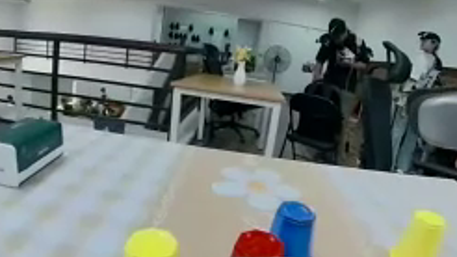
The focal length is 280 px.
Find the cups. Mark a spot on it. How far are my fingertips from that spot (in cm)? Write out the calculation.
Where the fingertips would meet: pixel (266, 252), depth ≈ 11.0 cm
Cups: pixel (259, 244), depth ≈ 26.0 cm
Ahead = object depth − fingertip depth = 26.0 − 11.0 = 15.0 cm
Right of the fingertips ≈ 0.4 cm
Down from the fingertips ≈ 6.5 cm
Total distance = √(ahead² + right² + down²) = √(15.0² + 0.4² + 6.5²) = 16.4 cm
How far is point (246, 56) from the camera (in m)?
2.193
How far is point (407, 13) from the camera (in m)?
4.129
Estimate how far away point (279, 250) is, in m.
0.256
